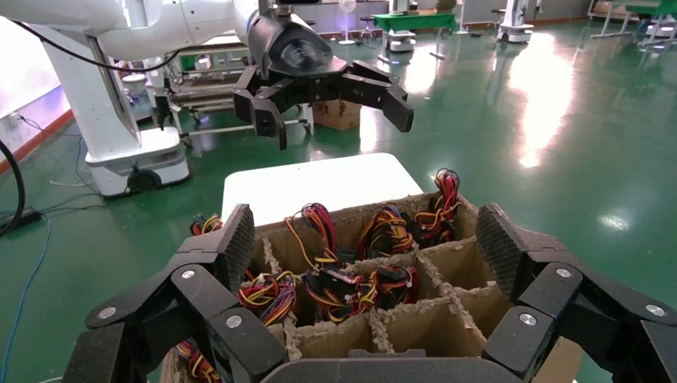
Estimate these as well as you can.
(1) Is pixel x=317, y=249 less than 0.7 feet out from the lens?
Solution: No.
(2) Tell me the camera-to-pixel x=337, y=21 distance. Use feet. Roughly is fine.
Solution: 23
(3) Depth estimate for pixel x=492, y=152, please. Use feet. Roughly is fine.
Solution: 9
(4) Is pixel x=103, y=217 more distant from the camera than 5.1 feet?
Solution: Yes.
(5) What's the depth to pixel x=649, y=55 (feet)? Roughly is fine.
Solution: 16
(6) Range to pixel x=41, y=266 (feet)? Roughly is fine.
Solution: 6
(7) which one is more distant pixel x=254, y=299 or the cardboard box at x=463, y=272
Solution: cardboard box at x=463, y=272
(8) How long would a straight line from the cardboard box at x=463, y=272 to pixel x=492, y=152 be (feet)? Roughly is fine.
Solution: 8
